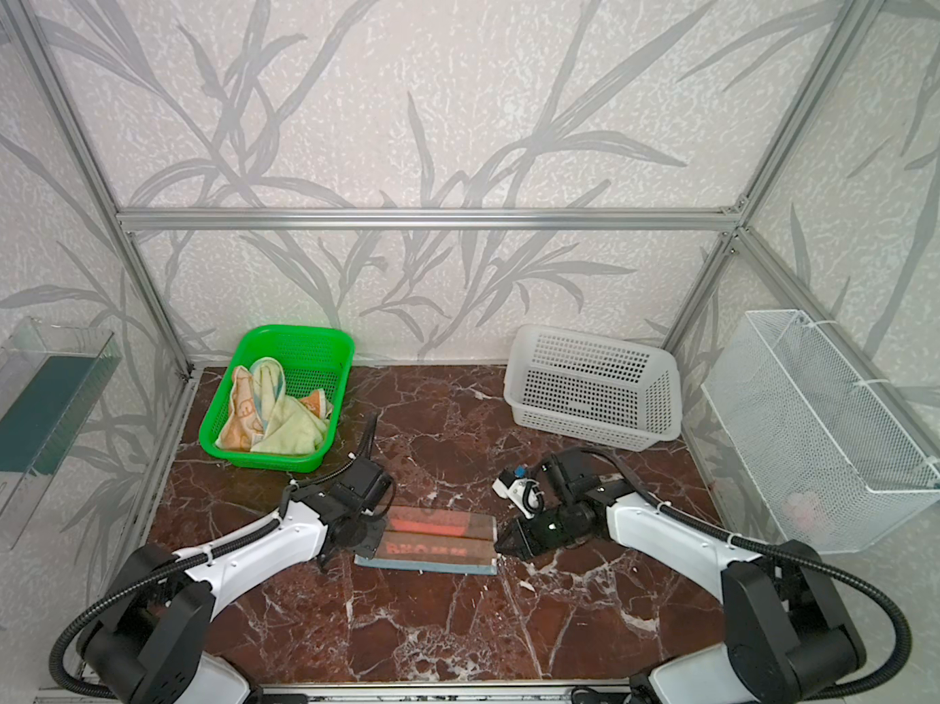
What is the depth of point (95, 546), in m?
0.934
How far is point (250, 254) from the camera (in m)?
1.049
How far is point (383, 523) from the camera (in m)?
0.801
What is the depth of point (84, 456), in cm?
91.1
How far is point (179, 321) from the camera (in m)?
1.165
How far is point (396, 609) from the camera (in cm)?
86.6
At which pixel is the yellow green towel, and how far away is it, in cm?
(290, 426), 103.8 cm
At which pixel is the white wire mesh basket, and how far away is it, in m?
(821, 481), 0.787 m
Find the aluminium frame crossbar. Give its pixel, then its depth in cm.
(396, 218), 96.7 cm
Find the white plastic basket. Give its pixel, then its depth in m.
(624, 394), 1.175 m
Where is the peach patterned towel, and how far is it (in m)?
(243, 427), 1.034 m
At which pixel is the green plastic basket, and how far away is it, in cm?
(277, 404), 106.6 cm
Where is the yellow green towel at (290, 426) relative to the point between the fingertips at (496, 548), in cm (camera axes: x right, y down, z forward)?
-39.6, -20.7, 16.8
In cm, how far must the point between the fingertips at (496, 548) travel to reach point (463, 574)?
8.5
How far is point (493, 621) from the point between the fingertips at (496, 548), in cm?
12.1
